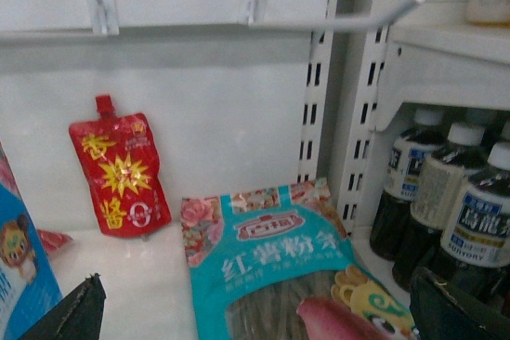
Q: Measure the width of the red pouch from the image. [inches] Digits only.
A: 3.6
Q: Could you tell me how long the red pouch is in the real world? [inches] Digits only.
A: 6.8
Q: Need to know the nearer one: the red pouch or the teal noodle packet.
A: teal noodle packet
